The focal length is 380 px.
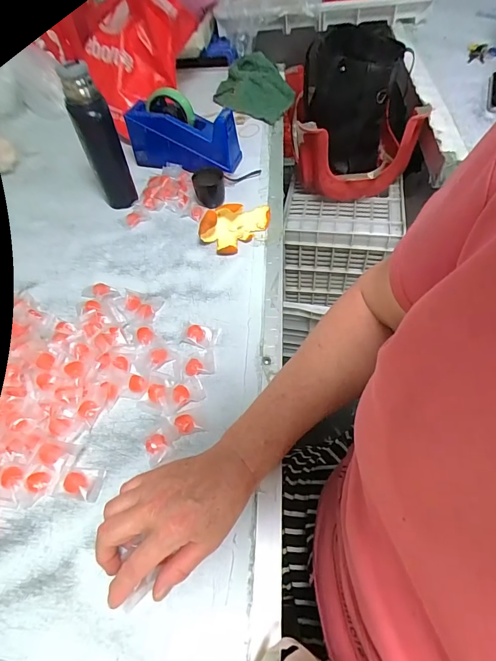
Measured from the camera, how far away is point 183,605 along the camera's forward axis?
326mm

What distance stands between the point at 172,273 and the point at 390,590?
463mm

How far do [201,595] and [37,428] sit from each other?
0.243 m

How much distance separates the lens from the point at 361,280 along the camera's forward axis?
14.61 inches

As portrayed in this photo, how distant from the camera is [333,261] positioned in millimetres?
891

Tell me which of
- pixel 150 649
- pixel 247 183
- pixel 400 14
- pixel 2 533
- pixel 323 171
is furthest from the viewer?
pixel 400 14

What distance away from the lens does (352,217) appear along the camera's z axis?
2.752 feet

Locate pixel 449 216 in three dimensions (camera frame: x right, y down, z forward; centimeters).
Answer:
(12.7, -7.2, 23.7)

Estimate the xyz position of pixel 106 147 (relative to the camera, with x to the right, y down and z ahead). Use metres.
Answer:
(-0.227, -0.293, 0.602)

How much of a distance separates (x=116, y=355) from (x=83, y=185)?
0.437m

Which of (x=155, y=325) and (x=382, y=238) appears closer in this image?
(x=155, y=325)

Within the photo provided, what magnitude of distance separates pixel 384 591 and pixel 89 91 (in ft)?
2.204

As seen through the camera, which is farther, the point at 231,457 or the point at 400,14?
the point at 400,14

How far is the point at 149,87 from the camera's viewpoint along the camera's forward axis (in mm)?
799

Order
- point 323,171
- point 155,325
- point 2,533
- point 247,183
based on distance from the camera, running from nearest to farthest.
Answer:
point 2,533 → point 155,325 → point 247,183 → point 323,171

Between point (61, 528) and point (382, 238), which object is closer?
point (61, 528)

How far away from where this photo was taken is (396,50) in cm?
79.0

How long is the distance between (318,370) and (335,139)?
0.656 meters

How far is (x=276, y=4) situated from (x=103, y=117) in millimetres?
840

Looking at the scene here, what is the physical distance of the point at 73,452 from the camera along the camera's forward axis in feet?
1.315

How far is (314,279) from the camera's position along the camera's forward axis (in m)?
0.951

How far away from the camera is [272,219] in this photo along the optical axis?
62.0 cm

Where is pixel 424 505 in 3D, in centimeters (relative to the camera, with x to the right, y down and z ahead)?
(9.6, 9.5, 20.4)
